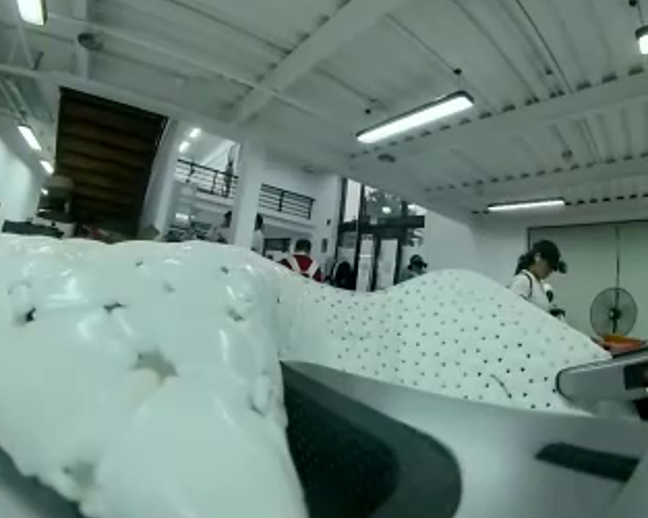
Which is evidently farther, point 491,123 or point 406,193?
point 406,193

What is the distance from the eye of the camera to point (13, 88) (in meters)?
1.984

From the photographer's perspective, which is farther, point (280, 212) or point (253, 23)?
point (280, 212)

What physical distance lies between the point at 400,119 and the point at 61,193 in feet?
12.905

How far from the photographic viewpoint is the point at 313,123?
3.513 meters

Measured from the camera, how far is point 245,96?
2947 millimetres

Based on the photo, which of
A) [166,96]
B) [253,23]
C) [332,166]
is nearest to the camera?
[253,23]

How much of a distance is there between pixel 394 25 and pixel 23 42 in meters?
3.136

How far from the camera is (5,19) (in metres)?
1.312

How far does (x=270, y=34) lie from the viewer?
2.035 meters

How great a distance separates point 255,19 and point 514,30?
190.4cm

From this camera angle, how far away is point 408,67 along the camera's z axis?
238.5 centimetres

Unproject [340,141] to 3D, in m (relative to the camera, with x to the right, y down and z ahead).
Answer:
(0.253, -1.511, 3.944)

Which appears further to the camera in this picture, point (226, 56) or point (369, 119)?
point (369, 119)

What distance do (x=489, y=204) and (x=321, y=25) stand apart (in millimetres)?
4106

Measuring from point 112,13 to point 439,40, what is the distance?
2.564m

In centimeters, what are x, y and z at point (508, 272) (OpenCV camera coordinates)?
(327.6, 29.3, 546.4)

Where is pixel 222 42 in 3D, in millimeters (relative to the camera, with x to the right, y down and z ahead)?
(-768, -1787, 2108)

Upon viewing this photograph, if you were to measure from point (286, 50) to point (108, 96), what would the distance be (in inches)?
75.42

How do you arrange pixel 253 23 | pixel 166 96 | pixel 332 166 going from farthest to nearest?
1. pixel 332 166
2. pixel 166 96
3. pixel 253 23

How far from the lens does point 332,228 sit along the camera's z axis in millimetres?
4687

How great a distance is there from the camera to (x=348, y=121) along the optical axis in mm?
3369

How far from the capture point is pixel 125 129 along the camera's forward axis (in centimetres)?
301.4
